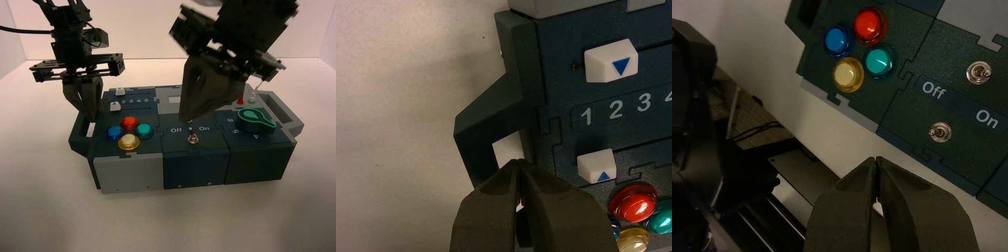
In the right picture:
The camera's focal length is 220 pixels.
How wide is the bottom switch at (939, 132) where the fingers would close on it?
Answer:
0.017 m
